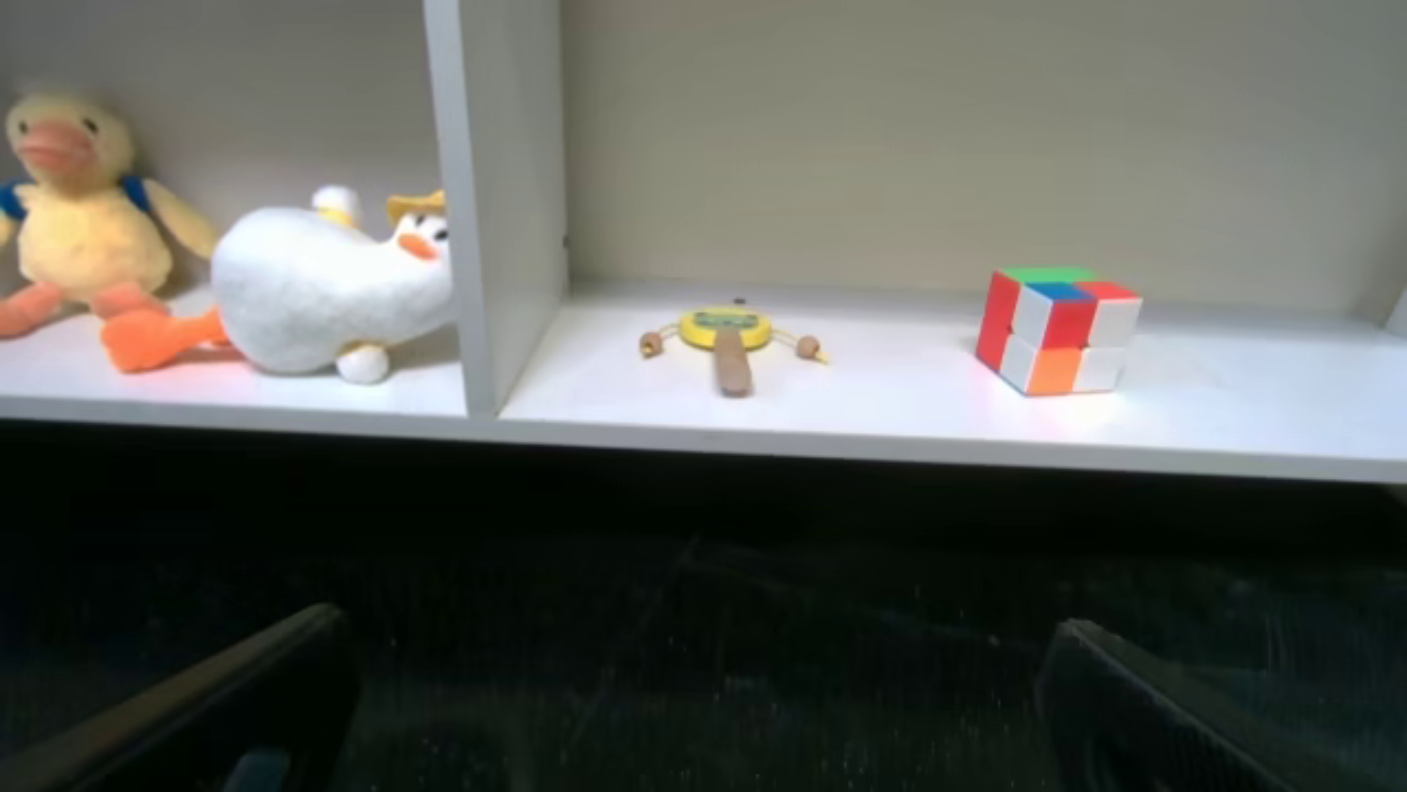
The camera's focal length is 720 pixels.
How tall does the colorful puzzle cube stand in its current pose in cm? roughly 5.3 cm
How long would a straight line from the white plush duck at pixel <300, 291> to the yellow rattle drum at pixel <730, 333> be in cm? roughly 20.3 cm
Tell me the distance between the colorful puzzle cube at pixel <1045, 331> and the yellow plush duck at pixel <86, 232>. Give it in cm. roughly 49.5 cm
